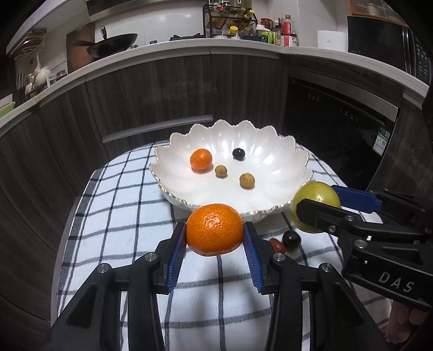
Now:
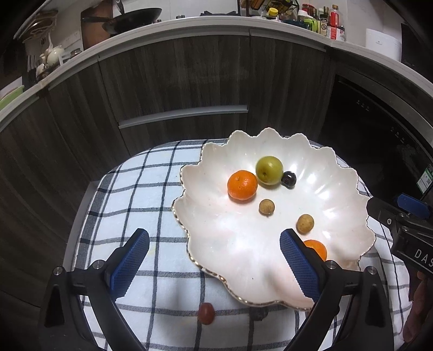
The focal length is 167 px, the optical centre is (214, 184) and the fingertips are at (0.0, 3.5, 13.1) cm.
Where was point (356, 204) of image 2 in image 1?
[294, 160]
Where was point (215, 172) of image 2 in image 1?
[181, 153]
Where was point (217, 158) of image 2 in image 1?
[182, 143]
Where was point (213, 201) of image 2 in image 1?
[181, 172]
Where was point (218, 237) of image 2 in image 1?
[185, 193]
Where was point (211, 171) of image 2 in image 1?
[178, 153]
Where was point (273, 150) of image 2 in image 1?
[226, 135]
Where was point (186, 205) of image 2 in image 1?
[160, 170]
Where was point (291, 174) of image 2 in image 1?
[240, 149]
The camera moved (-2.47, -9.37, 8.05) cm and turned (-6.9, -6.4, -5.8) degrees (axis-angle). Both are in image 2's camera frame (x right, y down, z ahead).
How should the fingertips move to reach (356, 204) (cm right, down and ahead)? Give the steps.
Match in image 1: (294, 160)
Lens distortion: too large to triangulate
Depth by eye ≈ 18.3 cm
Right of the camera ≈ 21.6 cm
Down from the camera ≈ 3.1 cm
From the fingertips = (right, down, depth) − fingertips = (21.6, 3.1, 18.3) − (0.0, 3.5, 13.1) = (21.6, -0.4, 5.2) cm
Between the fingers? no
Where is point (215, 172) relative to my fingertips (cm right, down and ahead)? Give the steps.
Match in image 1: (181, 153)
Lens distortion: small
Without the rotation = (181, 153) rotated by (6.9, 6.4, 5.8) degrees = (204, 130)
Disparity in y = 130 − 172 = -42 px
Pixels from centre = 130 − 184 = -54 px
Depth = (focal length × move down − pixels from centre × move ahead) ÷ disparity = (167 × (-9.37) − (-54) × 8.05) ÷ (-42) = (-1564.79 − (-434.7)) ÷ (-42) = -1130.09 ÷ (-42) = 26.9 cm
Right of the camera = (x − centre x) × depth ÷ focal length = (215 − 214) × 26.9 ÷ 167 = 0.2 cm
Down from the camera = (y − centre y) × depth ÷ focal length = (172 − 184) × 26.9 ÷ 167 = -1.9 cm
From the fingertips = (right, down, depth) − fingertips = (0.2, -1.9, 26.9) − (0.0, 3.5, 13.1) = (0.2, -5.4, 13.8) cm
Between the fingers? no
